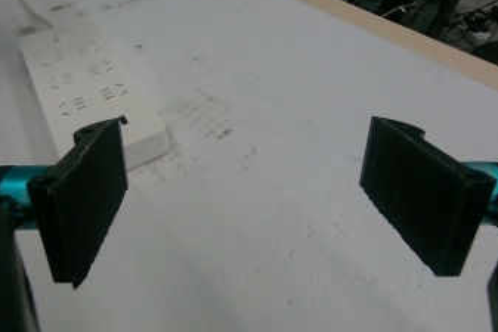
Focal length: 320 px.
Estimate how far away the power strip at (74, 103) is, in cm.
28.4
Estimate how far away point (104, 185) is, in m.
0.095
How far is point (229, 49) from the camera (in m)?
0.391
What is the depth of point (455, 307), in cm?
20.3
